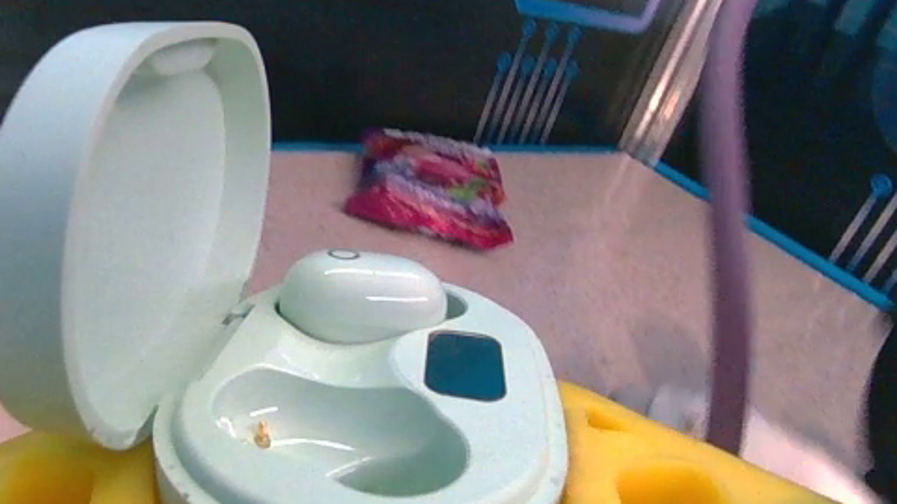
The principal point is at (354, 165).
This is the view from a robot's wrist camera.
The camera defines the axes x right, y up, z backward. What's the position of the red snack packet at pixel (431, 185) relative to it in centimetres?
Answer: 5.7, -1.5, -53.6
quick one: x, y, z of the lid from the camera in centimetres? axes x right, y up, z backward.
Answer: -2.4, -0.6, -7.5
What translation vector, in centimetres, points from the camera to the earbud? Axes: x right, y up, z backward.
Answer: -0.2, -1.5, -8.4
